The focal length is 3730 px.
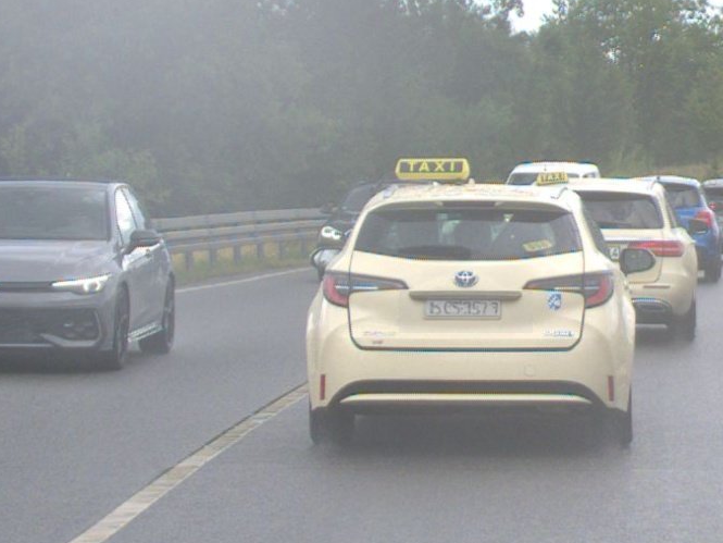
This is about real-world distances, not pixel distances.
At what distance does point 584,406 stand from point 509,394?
1.29 feet

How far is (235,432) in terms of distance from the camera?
21.5 m

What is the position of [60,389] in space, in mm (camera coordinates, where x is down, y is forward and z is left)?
(805, 25763, 2072)

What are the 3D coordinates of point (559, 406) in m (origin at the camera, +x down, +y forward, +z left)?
(0.69, 19.08, -1.01)

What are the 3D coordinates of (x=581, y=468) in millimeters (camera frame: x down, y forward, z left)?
(1011, 19202, -1133)

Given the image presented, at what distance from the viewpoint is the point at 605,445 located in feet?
67.8

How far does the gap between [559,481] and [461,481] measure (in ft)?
1.60

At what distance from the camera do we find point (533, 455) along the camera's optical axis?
64.6 ft

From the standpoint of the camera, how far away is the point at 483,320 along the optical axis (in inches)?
755

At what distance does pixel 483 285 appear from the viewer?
19.1m

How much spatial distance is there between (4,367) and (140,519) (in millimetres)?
12390

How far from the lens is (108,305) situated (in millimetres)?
28277

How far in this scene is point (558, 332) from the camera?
19129 millimetres

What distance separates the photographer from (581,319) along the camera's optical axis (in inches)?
754

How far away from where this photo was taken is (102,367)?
28909 mm
